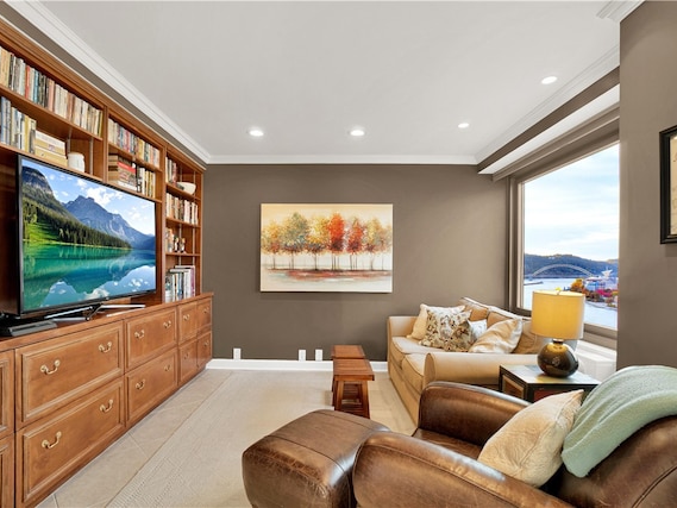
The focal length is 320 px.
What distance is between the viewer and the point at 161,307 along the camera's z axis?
9.09ft

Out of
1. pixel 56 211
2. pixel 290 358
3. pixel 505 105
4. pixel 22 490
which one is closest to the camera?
pixel 22 490

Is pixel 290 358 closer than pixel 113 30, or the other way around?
pixel 113 30

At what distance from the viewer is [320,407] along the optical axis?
294cm

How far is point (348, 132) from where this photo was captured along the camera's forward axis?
127 inches

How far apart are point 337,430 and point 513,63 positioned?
2.43 meters

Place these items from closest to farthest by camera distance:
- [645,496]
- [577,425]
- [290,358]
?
[645,496] < [577,425] < [290,358]

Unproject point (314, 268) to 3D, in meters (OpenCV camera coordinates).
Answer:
(-0.30, 0.18, 4.00)

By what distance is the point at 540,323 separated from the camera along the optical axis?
200 cm

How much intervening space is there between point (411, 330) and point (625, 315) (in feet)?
7.50

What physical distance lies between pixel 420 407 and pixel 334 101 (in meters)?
2.27

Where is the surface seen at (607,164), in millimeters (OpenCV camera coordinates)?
(2182, -723, 2649)

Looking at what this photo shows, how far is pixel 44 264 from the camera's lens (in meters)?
1.81

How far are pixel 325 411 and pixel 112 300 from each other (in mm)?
1832

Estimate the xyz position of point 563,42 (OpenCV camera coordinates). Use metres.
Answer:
(1.29, -1.22, 1.88)

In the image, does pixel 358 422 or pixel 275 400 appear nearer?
pixel 358 422

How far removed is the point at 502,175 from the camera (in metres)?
3.83

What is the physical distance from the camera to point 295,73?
2192 millimetres

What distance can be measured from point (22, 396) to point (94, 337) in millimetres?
490

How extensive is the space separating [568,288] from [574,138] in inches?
52.8

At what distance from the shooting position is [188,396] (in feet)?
10.3

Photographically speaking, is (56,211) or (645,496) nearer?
(645,496)

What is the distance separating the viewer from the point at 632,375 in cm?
109
